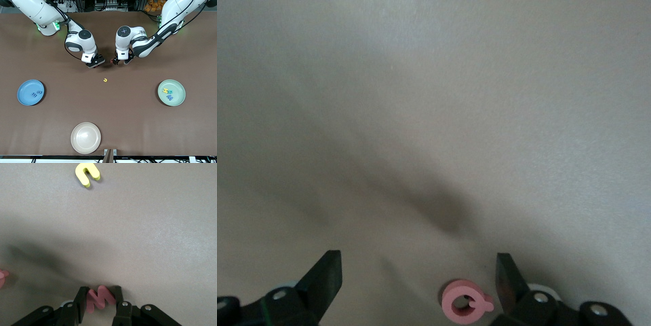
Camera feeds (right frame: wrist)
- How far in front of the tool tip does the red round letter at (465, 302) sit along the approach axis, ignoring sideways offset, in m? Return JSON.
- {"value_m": 0.033}
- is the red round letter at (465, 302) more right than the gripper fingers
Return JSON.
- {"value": true}
